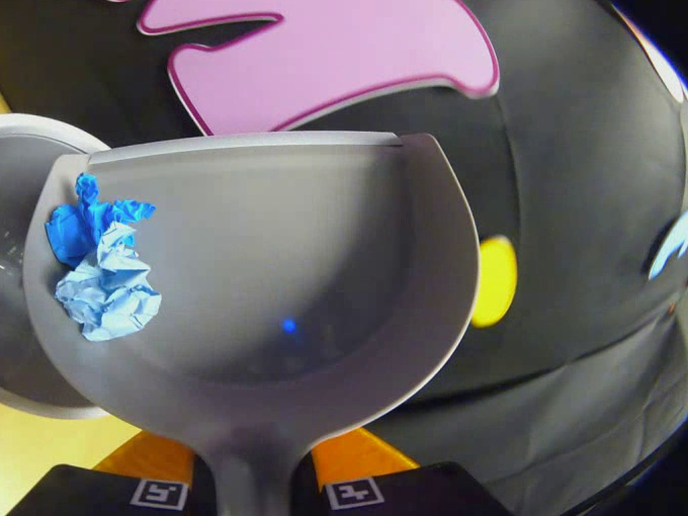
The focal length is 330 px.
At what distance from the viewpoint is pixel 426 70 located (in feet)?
0.924

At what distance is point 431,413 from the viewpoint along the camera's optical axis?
0.593m

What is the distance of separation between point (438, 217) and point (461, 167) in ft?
0.792

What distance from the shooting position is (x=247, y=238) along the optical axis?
0.473 ft

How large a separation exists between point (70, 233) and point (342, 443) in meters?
0.154

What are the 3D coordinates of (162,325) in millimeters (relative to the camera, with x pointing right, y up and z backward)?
(-82, -36, -129)

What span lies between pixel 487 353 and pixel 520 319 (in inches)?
4.20

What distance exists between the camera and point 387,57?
0.890 feet

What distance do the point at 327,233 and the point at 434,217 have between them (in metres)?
0.057

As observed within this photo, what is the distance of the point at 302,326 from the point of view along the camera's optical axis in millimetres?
148

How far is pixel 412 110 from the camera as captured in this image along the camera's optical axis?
1.033ft

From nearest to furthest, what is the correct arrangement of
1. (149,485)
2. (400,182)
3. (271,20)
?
(149,485)
(400,182)
(271,20)

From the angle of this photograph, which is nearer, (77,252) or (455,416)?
(77,252)

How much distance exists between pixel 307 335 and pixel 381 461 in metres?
0.077

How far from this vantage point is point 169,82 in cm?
27.8

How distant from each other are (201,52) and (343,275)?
31.1 centimetres

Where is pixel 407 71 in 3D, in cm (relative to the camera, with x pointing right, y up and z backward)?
(8.2, 21.4, -28.3)

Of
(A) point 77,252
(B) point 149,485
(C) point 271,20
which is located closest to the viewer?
(B) point 149,485

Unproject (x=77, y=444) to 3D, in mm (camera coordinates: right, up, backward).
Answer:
(-299, -270, -229)

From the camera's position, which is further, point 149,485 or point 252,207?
point 252,207

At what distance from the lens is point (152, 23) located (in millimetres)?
220

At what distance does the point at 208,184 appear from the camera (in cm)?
13.9

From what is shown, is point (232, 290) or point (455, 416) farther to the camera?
point (455, 416)
